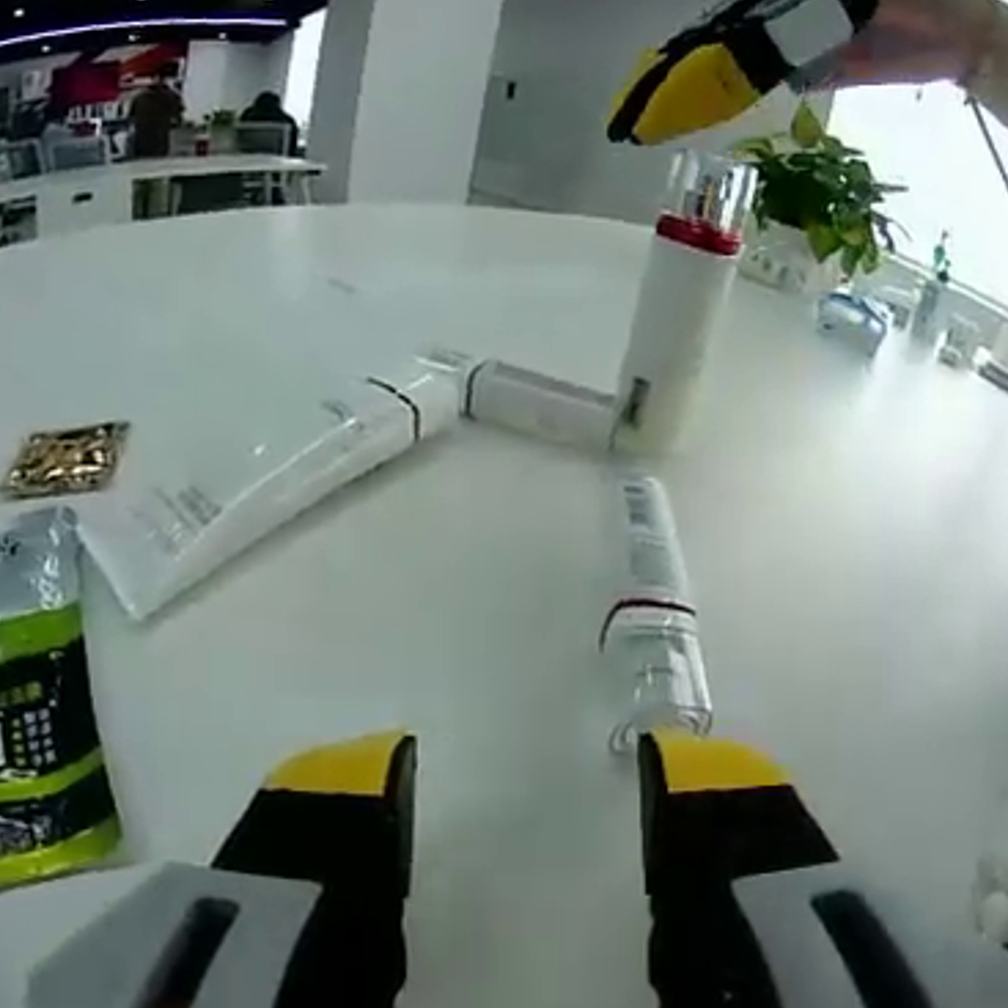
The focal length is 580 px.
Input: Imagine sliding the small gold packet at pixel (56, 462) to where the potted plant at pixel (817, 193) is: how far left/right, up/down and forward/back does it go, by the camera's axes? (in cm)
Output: Right: 78.2 centimeters, up: 50.8 centimeters and forward: 67.7 centimeters.
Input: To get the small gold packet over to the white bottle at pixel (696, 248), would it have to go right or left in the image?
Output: Right.
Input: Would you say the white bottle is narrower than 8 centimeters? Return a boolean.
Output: True
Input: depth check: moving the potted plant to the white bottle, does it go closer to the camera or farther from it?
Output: Closer.
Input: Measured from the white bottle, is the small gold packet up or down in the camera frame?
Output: Down.
